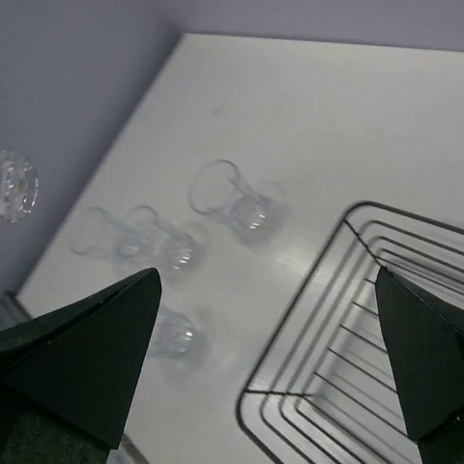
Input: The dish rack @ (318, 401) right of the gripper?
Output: yep
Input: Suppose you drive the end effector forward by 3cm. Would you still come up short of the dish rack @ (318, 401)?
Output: yep
